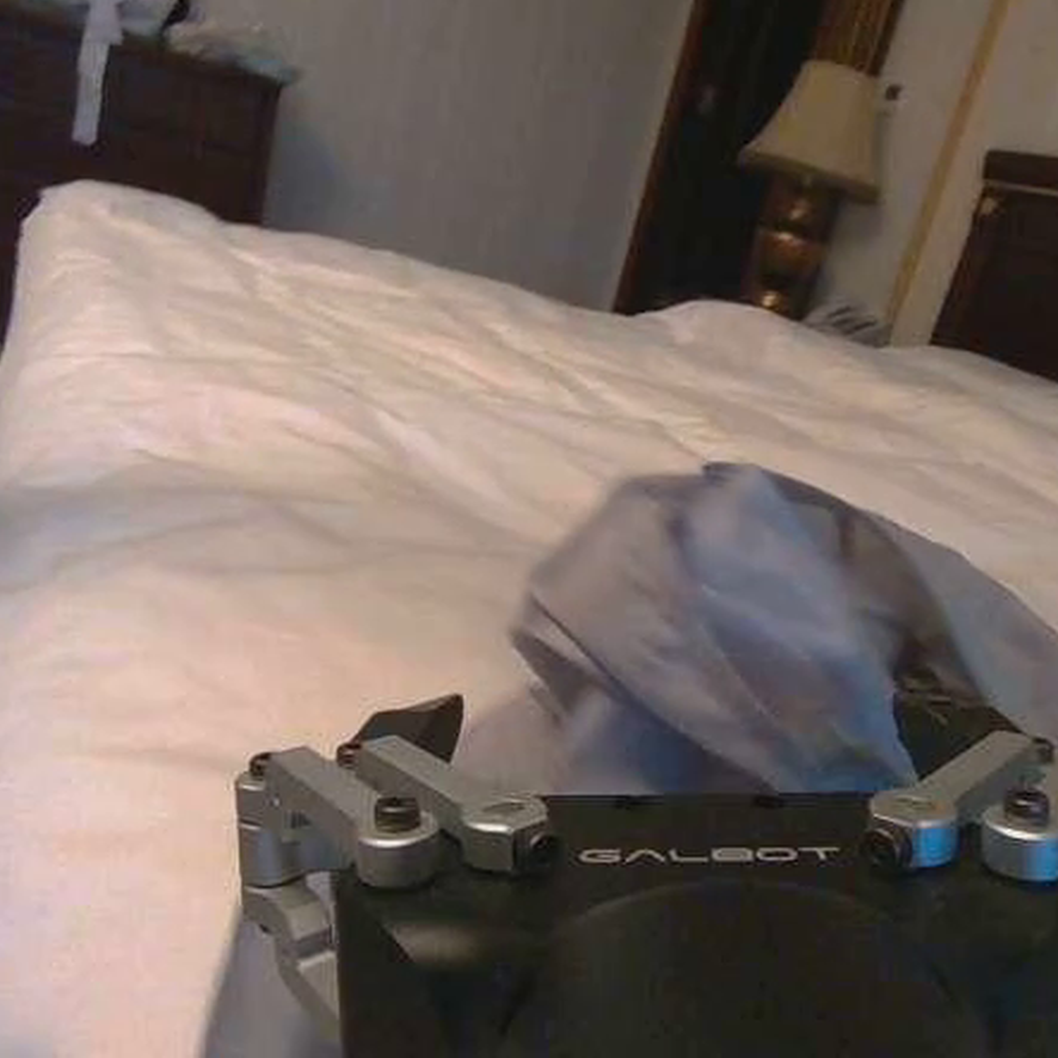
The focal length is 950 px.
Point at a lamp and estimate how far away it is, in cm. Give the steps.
Pixel: (813, 144)
Edges: (743, 277), (872, 77)
Size in pixels = √((872 - 743)² + (277 - 77)²) = 238 px
True size ≈ 67.3 cm
Distance = focal length × true size / size in pixels = 950 × 67.3 / 238 = 268.6 cm
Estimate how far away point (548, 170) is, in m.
3.76
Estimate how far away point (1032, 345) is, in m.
2.35
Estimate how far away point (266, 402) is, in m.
0.62
